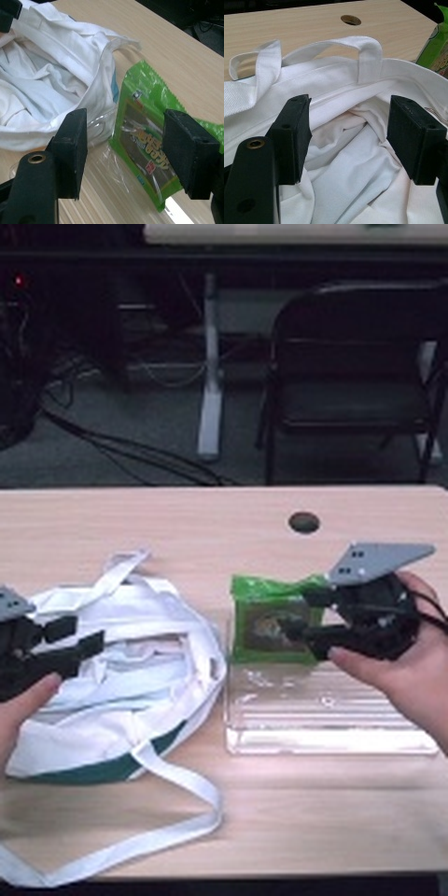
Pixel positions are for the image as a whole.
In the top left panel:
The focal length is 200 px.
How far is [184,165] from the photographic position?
0.269ft

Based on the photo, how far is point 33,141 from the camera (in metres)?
0.22

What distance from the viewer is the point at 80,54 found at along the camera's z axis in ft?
1.02

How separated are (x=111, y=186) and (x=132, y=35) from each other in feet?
1.13

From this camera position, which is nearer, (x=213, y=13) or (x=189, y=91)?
(x=189, y=91)

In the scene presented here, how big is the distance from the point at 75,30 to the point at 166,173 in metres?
0.25

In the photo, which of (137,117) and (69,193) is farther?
(137,117)

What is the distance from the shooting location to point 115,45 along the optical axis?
1.406 feet

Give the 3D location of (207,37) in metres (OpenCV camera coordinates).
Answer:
(0.746, -0.580, 1.591)

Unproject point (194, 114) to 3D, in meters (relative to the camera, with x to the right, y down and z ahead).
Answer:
(0.142, 0.004, 0.353)

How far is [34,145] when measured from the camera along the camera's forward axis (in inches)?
8.93

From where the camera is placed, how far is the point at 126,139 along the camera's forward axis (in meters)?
0.25

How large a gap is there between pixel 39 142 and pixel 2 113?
12.7 cm

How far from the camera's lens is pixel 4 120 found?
30.2 centimetres

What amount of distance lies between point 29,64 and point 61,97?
9.9cm

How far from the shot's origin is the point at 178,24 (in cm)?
161.1

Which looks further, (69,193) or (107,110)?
(107,110)
